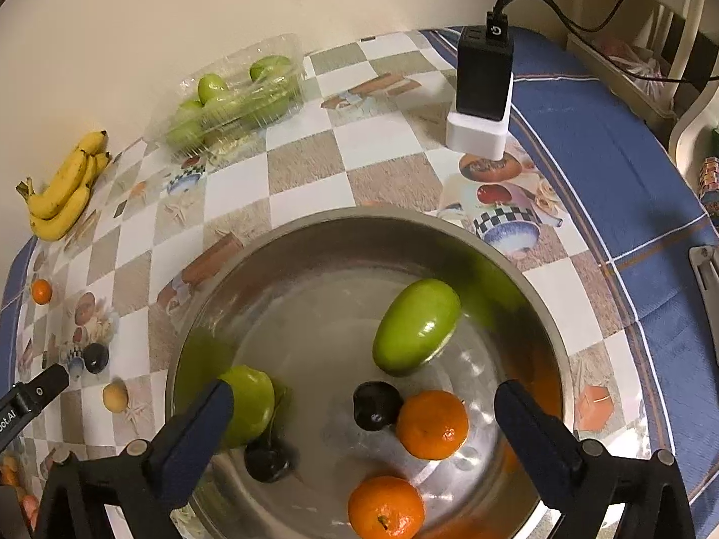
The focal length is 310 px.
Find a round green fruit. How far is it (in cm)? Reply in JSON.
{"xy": [420, 319], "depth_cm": 15.1}
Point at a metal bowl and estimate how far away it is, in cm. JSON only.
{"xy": [297, 309], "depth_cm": 19.8}
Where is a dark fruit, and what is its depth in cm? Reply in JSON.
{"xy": [378, 403], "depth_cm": 15.0}
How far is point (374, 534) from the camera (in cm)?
11.6
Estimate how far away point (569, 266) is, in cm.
17.4
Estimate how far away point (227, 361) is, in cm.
19.2
